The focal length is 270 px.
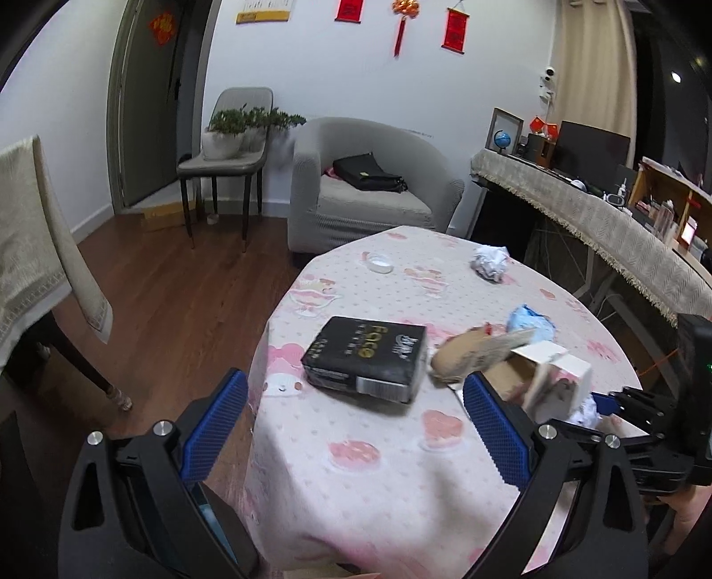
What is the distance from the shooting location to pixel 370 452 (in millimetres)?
143

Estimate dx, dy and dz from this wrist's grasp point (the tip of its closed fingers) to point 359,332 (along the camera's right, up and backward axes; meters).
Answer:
(0.004, 0.010, -0.051)

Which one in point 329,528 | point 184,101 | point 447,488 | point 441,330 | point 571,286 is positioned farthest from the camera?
point 184,101

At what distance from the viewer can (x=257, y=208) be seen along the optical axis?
4.979 feet

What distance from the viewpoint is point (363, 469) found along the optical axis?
0.438 ft

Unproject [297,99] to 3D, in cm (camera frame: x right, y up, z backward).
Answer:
(-31.2, 108.3, -121.2)

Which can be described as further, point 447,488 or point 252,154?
point 252,154

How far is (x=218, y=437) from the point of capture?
0.256ft

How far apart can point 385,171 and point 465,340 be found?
132.7 cm

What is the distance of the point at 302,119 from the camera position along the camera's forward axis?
1165mm

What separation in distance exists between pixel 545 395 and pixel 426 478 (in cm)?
9.7

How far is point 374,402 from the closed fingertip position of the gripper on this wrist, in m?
0.057

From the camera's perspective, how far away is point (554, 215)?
2.903 ft

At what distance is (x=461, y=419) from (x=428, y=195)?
1.102m

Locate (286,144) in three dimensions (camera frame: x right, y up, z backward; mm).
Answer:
(-388, 872, -1371)

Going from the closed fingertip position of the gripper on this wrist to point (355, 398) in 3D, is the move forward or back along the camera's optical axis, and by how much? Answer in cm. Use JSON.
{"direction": "forward", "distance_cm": 4.2}

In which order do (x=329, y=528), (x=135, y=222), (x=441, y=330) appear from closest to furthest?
(x=329, y=528) → (x=441, y=330) → (x=135, y=222)

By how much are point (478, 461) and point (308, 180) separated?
3.191 feet

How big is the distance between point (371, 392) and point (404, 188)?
1234 millimetres

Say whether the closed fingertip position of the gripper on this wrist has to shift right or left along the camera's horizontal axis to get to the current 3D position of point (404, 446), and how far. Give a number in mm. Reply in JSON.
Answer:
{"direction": "right", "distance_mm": 31}

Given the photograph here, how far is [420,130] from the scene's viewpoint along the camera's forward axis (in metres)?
1.361

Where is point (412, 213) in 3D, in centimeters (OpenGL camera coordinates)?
(23.5, 33.2, -105.5)

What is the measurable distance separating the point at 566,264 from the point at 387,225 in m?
1.081

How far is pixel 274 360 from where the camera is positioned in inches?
7.26

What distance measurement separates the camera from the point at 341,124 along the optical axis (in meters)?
1.211

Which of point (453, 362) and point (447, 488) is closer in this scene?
point (447, 488)

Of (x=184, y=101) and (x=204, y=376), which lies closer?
(x=204, y=376)
